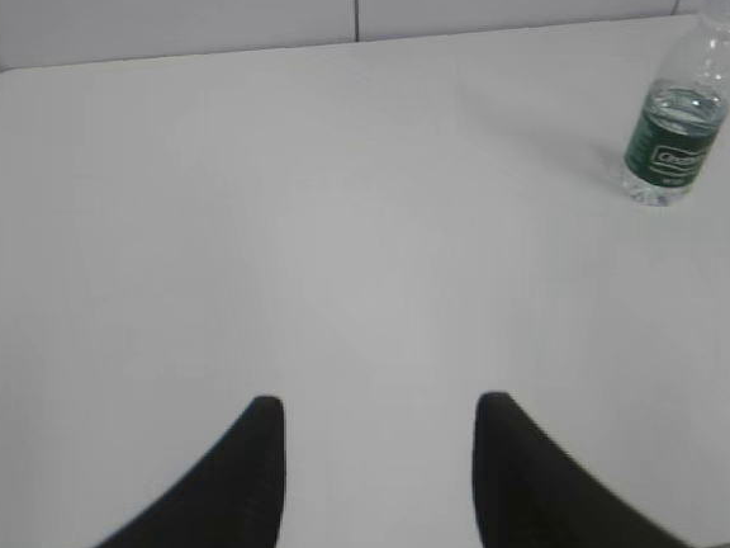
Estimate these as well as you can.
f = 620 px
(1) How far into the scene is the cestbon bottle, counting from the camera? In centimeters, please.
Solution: 48.0
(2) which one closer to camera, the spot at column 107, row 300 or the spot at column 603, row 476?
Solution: spot at column 603, row 476
